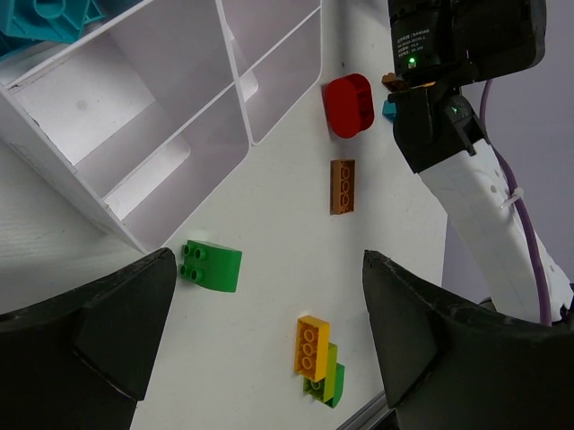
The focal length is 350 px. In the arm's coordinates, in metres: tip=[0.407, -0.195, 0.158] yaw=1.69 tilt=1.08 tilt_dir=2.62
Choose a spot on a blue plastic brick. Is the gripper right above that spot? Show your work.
Blue plastic brick: at (32, 20)
Where the gripper would land: (176, 239)
Offset right in the image: about -0.060 m
Offset up in the image: about 0.102 m
Image right, in the arm's axes = (cos(yaw), sin(yaw)) = (cos(1.69), sin(1.69)) = (-0.119, 0.993)
Image up, in the arm's axes = (-sin(yaw), cos(yaw)) = (-0.993, -0.119)
Move = offset right * image right + offset up * image up = -0.060 * (-0.119, 0.993) + 0.102 * (-0.993, -0.119) = (-0.094, -0.072) m
Goal = tip + move = (0.407, -0.195) + (-0.094, -0.072) = (0.313, -0.267) m
Length of the move = sqrt((-0.094)^2 + (-0.072)^2) = 0.118 m
Lined up (within 0.02 m)? 0.118 >= 0.02, so no
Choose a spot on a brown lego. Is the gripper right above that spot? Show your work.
Brown lego: at (342, 167)
Where the gripper would land: (176, 239)
Offset right in the image: about 0.250 m
Offset up in the image: about 0.050 m
Image right, in the arm's axes = (cos(yaw), sin(yaw)) = (cos(1.69), sin(1.69)) = (-0.119, 0.993)
Image up, in the arm's axes = (-sin(yaw), cos(yaw)) = (-0.993, -0.119)
Move = offset right * image right + offset up * image up = 0.250 * (-0.119, 0.993) + 0.050 * (-0.993, -0.119) = (-0.079, 0.242) m
Goal = tip + move = (0.407, -0.195) + (-0.079, 0.242) = (0.328, 0.047) m
Length of the move = sqrt((-0.079)^2 + 0.242^2) = 0.255 m
Lined up (within 0.02 m)? 0.255 >= 0.02, so no
